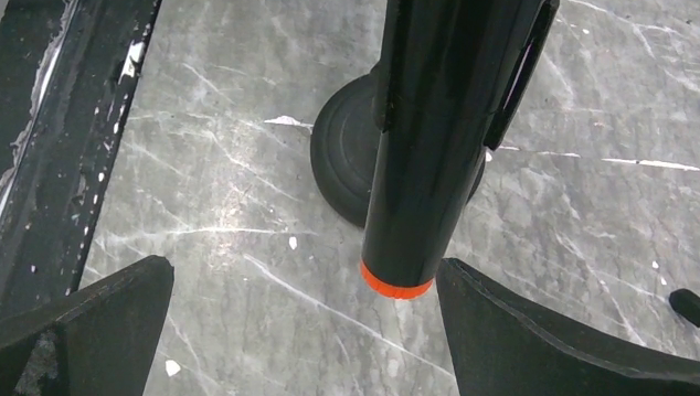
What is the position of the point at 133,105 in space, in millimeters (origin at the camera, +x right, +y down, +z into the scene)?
(-158, -67, 339)

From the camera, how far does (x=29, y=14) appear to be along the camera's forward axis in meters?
0.358

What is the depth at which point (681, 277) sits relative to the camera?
307 millimetres

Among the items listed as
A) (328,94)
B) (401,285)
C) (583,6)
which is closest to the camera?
(401,285)

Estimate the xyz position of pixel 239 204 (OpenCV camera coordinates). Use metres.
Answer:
(-0.075, 0.005, 0.316)

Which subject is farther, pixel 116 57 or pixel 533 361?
pixel 116 57

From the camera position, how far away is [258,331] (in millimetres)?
290

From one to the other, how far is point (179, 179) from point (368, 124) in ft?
0.439

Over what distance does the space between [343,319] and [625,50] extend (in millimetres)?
279

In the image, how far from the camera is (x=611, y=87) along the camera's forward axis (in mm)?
350

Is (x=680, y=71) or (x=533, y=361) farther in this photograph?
(x=680, y=71)

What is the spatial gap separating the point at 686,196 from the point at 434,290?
0.177m

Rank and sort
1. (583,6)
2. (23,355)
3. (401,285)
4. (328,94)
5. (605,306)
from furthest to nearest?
1. (583,6)
2. (328,94)
3. (605,306)
4. (401,285)
5. (23,355)

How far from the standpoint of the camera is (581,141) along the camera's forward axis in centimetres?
33.6

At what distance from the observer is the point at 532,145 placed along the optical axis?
334 mm

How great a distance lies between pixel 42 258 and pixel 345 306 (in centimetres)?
20.1

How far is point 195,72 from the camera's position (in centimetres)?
34.9

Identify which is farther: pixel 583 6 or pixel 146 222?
pixel 583 6

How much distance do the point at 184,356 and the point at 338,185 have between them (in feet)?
0.468

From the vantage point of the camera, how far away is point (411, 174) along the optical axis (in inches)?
6.43

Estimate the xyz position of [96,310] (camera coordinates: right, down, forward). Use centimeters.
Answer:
(-5.5, 2.4, 9.9)

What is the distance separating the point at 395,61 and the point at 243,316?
0.673 ft

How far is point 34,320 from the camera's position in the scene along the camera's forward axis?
8.8cm
